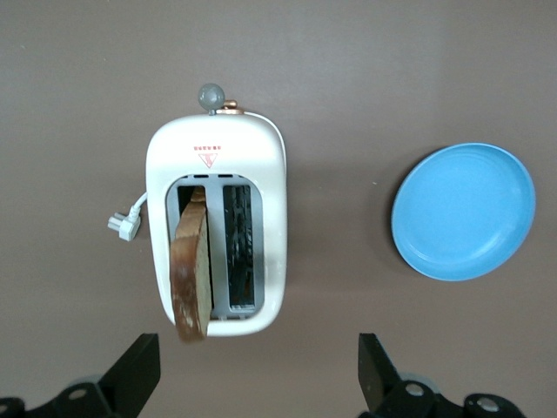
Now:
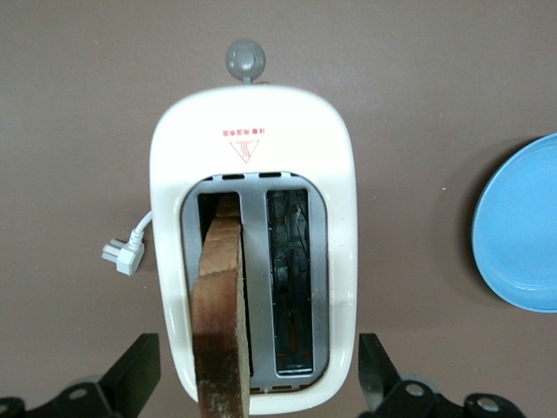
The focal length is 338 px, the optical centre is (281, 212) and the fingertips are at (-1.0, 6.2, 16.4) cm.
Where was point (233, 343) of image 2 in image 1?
[192, 275]
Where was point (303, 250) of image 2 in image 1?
[248, 226]
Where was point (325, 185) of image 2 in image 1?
[261, 184]
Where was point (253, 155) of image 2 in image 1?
[214, 163]
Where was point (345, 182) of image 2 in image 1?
[275, 183]
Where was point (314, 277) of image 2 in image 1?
[254, 244]
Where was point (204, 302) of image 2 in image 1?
[176, 252]
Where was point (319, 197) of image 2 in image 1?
[257, 191]
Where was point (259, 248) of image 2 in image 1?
[218, 223]
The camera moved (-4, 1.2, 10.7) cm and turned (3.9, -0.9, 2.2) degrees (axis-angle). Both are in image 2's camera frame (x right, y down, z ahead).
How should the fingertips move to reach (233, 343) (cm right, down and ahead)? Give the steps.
In image 1: (192, 275)
Lens distortion: small
With the camera's turn undone = (192, 275) rotated by (-3.9, 0.9, -2.2) degrees = (199, 302)
Disparity in y = 302 − 343 = -41 px
Pixels from centre = 302 − 212 = 90 px
Depth = (focal length × move down − pixels from centre × move ahead) / disparity = (338 × 1.2 − 90 × 10.7) / (-41) = (405.6 − 963) / (-41) = -557.4 / (-41) = 13.6 cm
Right of the camera = (x − centre x) × depth / focal length = (233 − 281) × 13.6 / 338 = -1.9 cm
Down from the camera = (y − centre y) × depth / focal length = (343 − 212) × 13.6 / 338 = 5.3 cm
From the fingertips = (right, down, depth) − fingertips = (-1.9, 5.3, 13.6) − (-1.0, 6.2, 16.4) = (-0.9, -0.9, -2.8) cm
Between the fingers? maybe
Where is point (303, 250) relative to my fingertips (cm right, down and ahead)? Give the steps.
In image 1: (248, 226)
Lens distortion: small
With the camera's turn undone = (248, 226) rotated by (-3.9, 0.9, -2.2) degrees = (254, 250)
Disparity in x = 254 − 303 = -49 px
Pixels from centre = 254 − 281 = -27 px
Depth = (focal length × move right − pixels from centre × move ahead) / disparity = (338 × (-4) − (-27) × 10.7) / (-49) = (-1352 − (-288.9)) / (-49) = -1063.1 / (-49) = 21.7 cm
Right of the camera = (x − centre x) × depth / focal length = (303 − 281) × 21.7 / 338 = 1.4 cm
Down from the camera = (y − centre y) × depth / focal length = (250 − 212) × 21.7 / 338 = 2.4 cm
From the fingertips = (right, down, depth) − fingertips = (1.4, 2.4, 21.7) − (-1.0, 6.2, 16.4) = (2.4, -3.8, 5.3) cm
Between the fingers? no
